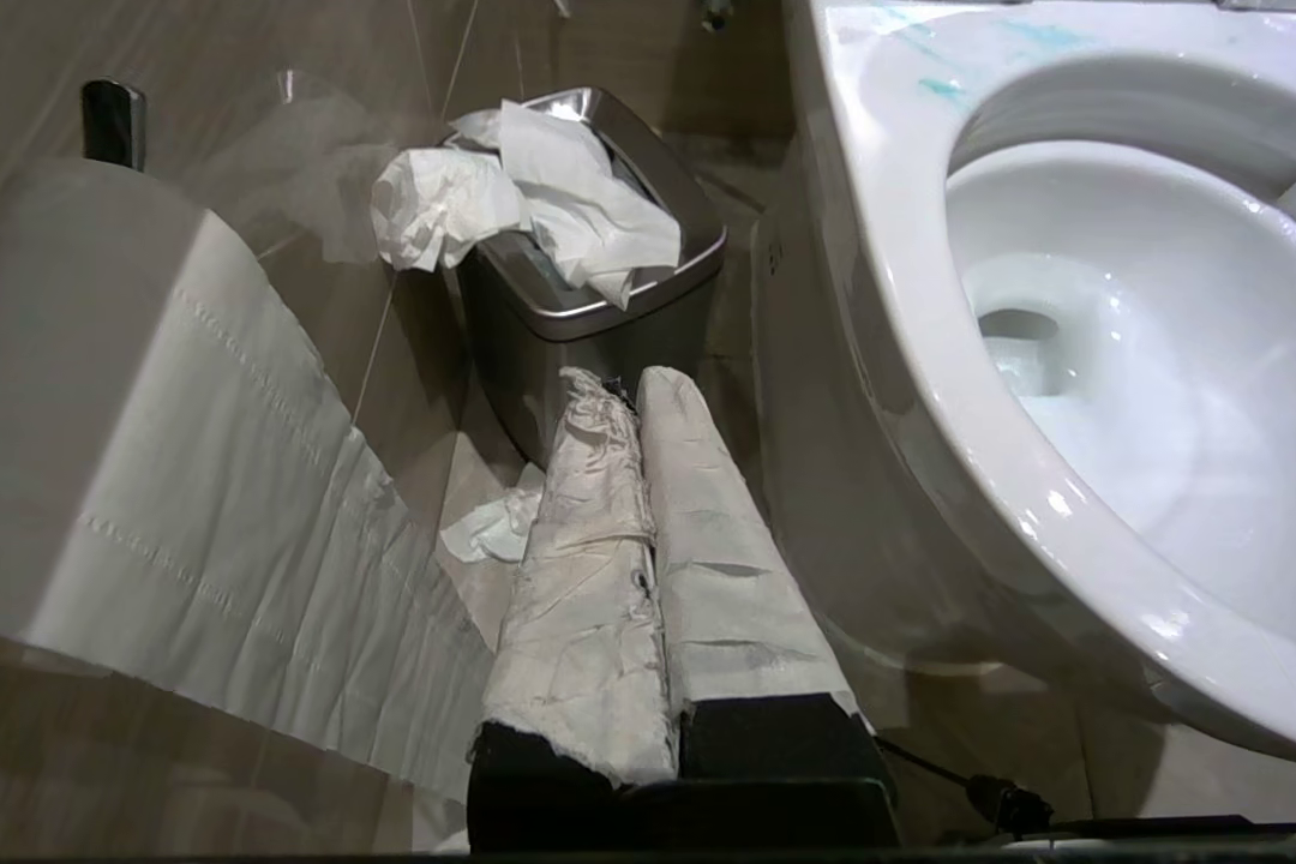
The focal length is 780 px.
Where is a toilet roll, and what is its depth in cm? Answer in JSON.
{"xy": [66, 396], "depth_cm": 15.5}
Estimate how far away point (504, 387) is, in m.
0.72
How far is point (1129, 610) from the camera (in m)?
0.32
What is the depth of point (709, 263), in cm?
58.5
